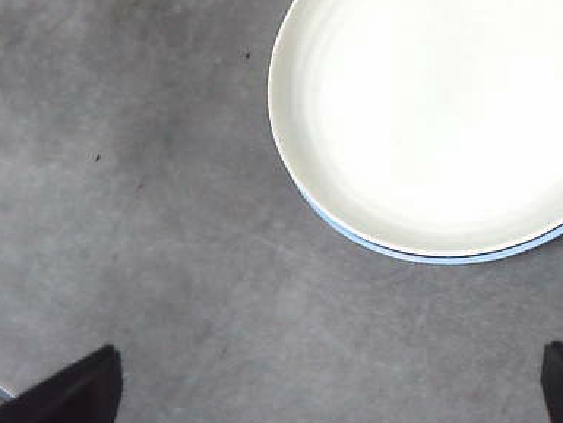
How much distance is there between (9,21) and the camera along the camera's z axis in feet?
1.76

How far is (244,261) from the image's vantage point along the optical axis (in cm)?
38.5

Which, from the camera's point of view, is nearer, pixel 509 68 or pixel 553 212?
pixel 553 212

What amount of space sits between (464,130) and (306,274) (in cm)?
11.9

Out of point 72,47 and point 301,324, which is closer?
point 301,324

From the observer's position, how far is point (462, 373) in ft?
1.04

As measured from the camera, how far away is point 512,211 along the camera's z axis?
13.17 inches

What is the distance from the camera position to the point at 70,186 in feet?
1.49

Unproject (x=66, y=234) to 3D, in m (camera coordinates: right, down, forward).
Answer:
(-0.138, 0.015, 0.440)

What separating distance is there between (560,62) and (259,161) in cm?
18.2

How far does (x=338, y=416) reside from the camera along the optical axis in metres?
0.33

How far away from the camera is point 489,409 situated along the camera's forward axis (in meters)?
0.31

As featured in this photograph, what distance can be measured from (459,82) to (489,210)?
81 mm

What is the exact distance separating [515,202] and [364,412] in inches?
5.21

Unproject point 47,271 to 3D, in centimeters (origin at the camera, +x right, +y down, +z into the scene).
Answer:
(-14.9, 3.8, 43.6)

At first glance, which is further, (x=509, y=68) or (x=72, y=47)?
(x=72, y=47)

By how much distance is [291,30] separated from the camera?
1.340 feet
